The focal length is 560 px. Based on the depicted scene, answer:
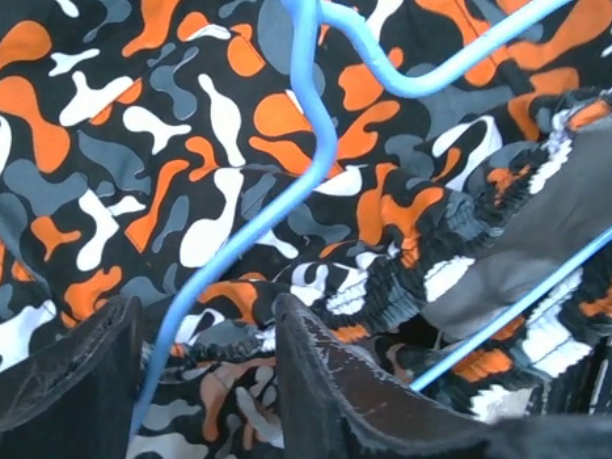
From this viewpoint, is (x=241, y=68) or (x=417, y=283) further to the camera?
(x=241, y=68)

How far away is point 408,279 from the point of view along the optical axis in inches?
7.81

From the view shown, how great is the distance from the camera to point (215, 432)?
0.838 feet

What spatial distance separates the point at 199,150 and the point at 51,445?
26.2cm

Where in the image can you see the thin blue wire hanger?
(311,118)

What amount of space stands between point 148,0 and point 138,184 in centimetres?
10.3

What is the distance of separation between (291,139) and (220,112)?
0.045 meters

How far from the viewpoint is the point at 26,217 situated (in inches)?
12.33

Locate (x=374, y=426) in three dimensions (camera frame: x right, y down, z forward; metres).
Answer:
(0.008, 0.023, 0.069)

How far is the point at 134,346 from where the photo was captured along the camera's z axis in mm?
130

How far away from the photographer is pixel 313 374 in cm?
9.2

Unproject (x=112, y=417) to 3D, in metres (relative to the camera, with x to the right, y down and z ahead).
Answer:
(-0.038, 0.037, 0.107)

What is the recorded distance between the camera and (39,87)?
30.7 centimetres

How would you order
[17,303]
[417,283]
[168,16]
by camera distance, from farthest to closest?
1. [168,16]
2. [17,303]
3. [417,283]

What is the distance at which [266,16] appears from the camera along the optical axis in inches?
12.39

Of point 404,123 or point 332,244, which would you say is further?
point 404,123

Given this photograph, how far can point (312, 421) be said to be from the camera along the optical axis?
0.270ft

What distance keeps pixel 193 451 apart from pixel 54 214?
0.160 metres
